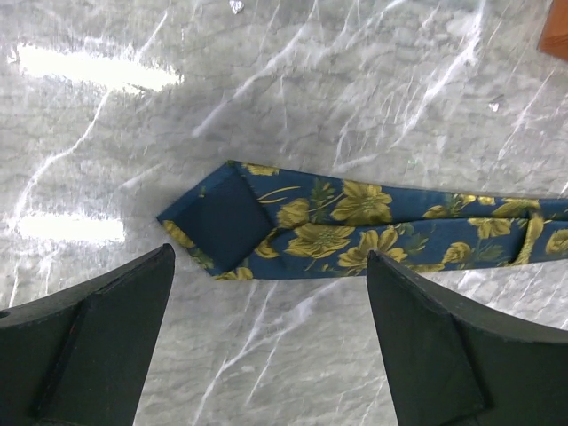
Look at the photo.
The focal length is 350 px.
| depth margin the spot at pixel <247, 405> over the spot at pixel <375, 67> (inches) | 1.7 |
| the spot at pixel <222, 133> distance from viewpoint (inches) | 7.3 |
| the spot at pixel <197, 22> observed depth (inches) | 6.6 |
